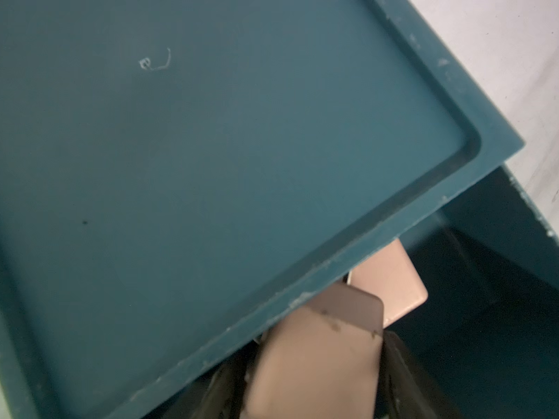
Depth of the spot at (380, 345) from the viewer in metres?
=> 0.075 m
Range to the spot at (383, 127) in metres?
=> 0.073 m
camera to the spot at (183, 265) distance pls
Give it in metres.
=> 0.079 m
